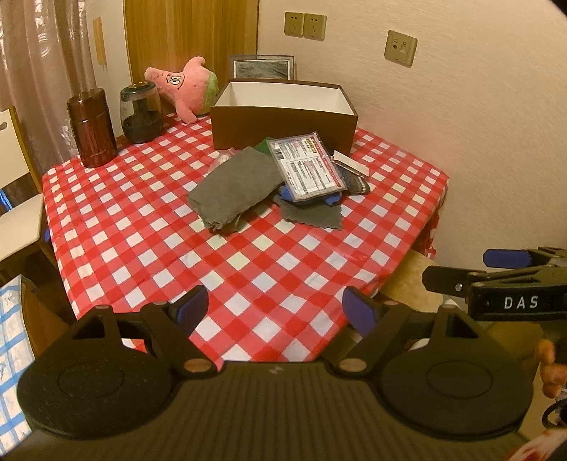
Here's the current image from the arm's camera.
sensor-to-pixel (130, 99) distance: 0.56 m.
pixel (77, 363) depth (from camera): 0.05 m.
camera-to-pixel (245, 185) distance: 0.48 m.
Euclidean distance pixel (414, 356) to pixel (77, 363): 0.09 m.
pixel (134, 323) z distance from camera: 0.08 m.
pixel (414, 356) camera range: 0.06 m.
